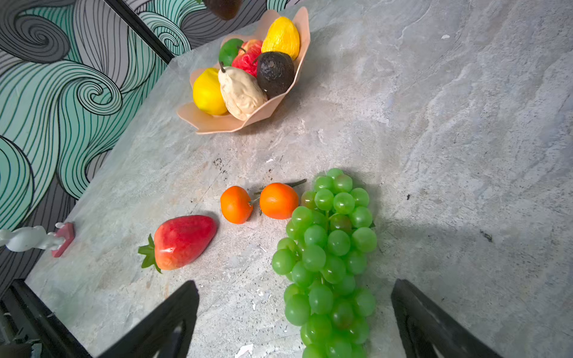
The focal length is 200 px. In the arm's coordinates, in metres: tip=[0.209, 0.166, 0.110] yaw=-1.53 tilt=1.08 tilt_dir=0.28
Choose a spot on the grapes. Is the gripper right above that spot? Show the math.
Grapes: pixel (329, 248)
Where the gripper would land: (327, 297)
Error right in the picture ≈ 0.004 m
Error up in the picture ≈ 0.031 m
Picture right, in the arm's axes = (cos(yaw), sin(yaw)) = (cos(-1.53), sin(-1.53)) = (0.041, -0.999)
Picture up, in the arm's axes = (-sin(yaw), cos(yaw)) = (0.999, 0.041)
Move = error right × picture right + error up × picture up = 0.004 × (0.041, -0.999) + 0.031 × (0.999, 0.041) = (0.031, -0.003) m
New position = tip + move = (0.209, 0.166) + (0.031, -0.003) = (0.240, 0.163) m
Distance to move = √(0.031² + (-0.003)²) = 0.031 m
Lined up (within 0.02 m)? 0.031 ≥ 0.02, so no
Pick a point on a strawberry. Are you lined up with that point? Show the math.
Strawberry: pixel (183, 242)
Where the gripper would land: (327, 297)
Error right in the picture ≈ -0.175 m
Error up in the picture ≈ 0.059 m
Picture right, in the arm's axes = (cos(yaw), sin(yaw)) = (cos(-1.53), sin(-1.53)) = (0.041, -0.999)
Picture up, in the arm's axes = (-sin(yaw), cos(yaw)) = (0.999, 0.041)
Move = error right × picture right + error up × picture up = -0.175 × (0.041, -0.999) + 0.059 × (0.999, 0.041) = (0.052, 0.177) m
New position = tip + move = (0.209, 0.166) + (0.052, 0.177) = (0.261, 0.343) m
Distance to move = √(0.052² + 0.177²) = 0.184 m
Lined up (within 0.02 m)? 0.184 ≥ 0.02, so no
